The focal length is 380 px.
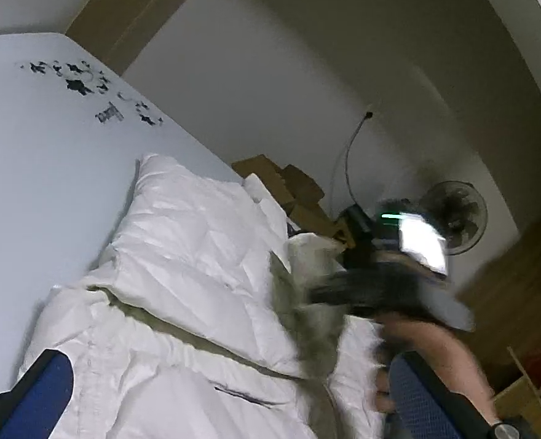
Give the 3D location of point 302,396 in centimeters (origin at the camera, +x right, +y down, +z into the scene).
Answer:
(3.5, 17.6, 34.6)

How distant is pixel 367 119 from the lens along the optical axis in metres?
1.911

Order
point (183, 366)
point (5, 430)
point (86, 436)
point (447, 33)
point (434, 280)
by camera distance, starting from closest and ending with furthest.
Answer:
point (5, 430), point (86, 436), point (183, 366), point (434, 280), point (447, 33)

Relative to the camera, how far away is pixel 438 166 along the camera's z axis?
2.073 m

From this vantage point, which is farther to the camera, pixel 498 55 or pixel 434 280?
pixel 498 55

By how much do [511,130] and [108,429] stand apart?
8.370 ft

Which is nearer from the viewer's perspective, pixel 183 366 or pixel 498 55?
pixel 183 366

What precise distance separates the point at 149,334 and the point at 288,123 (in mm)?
1756

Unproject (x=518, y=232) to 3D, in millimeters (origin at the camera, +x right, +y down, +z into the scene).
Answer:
(1852, 70, 2360)

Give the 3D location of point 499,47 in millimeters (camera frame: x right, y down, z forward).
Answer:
(1378, -1028, 1766)

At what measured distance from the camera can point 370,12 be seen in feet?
5.449

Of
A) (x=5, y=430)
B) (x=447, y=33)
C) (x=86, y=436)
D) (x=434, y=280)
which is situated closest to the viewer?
(x=5, y=430)

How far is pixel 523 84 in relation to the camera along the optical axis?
6.139ft

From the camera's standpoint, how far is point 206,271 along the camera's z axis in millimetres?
388

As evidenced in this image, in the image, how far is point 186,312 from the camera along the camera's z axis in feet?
1.002

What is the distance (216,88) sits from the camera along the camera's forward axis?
1.804 metres

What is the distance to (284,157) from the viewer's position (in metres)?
1.998

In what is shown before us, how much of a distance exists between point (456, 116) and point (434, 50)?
0.408 meters

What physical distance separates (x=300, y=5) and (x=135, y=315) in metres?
1.776

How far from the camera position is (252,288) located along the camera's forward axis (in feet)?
1.426

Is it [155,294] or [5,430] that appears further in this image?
[155,294]

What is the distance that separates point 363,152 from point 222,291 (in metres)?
1.779

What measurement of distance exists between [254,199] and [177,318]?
16.68 inches
